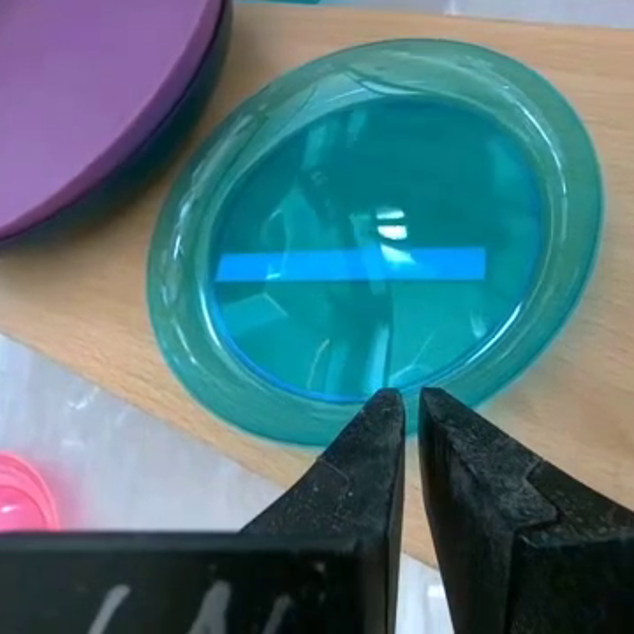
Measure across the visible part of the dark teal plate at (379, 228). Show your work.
Actual size ≈ 15.8 cm
Edges: (153, 324), (595, 157)
Apparent size = √((595 - 153)² + (324 - 157)²) = 472 px
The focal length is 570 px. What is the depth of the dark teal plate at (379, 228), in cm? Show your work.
Depth = focal length · actual size / apparent size = 570 · 15.8 / 472 = 19.1 cm
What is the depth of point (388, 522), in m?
0.066
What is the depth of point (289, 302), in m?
0.195
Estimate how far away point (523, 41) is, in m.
0.224
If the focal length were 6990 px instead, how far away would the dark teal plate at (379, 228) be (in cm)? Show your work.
Depth = focal length · actual size / apparent size = 6990 · 15.8 / 472 = 234.0 cm
